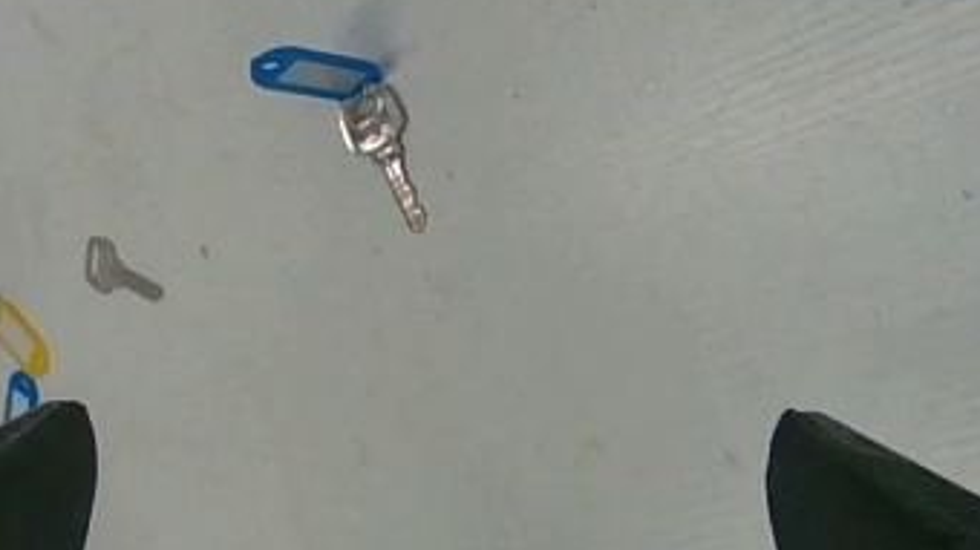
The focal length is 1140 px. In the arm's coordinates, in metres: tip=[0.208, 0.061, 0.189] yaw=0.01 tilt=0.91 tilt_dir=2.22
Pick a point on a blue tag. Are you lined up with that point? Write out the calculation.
Blue tag: at (289, 67)
Where the gripper would land if it went straight down: (884, 246)
Gap right in the image ≈ -0.184 m
Gap up in the image ≈ 0.045 m
Image right, in the arm's axes = (cos(yaw), sin(yaw)) = (cos(0.01), sin(0.01)) = (1.000, 0.010)
Image up, in the arm's axes = (-sin(yaw), cos(yaw)) = (-0.010, 1.000)
Move = gap right × image right + gap up × image up = -0.184 × (1.000, 0.010) + 0.045 × (-0.010, 1.000) = (-0.184, 0.043) m
New position = tip + move = (0.208, 0.061) + (-0.184, 0.043) = (0.024, 0.104) m
Length of the move = √((-0.184)² + 0.043²) = 0.189 m
Lined up (within 0.02 m)? 0.189 ≥ 0.02, so no
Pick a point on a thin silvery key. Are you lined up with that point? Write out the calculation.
Thin silvery key: at (373, 116)
Where the gripper would land if it went straight down: (884, 246)
Gap right in the image ≈ -0.177 m
Gap up in the image ≈ 0.029 m
Image right, in the arm's axes = (cos(yaw), sin(yaw)) = (cos(0.01), sin(0.01)) = (1.000, 0.010)
Image up, in the arm's axes = (-sin(yaw), cos(yaw)) = (-0.010, 1.000)
Move = gap right × image right + gap up × image up = -0.177 × (1.000, 0.010) + 0.029 × (-0.010, 1.000) = (-0.177, 0.027) m
New position = tip + move = (0.208, 0.061) + (-0.177, 0.027) = (0.031, 0.088) m
Length of the move = √((-0.177)² + 0.027²) = 0.179 m
Lined up (within 0.02 m)? 0.179 ≥ 0.02, so no
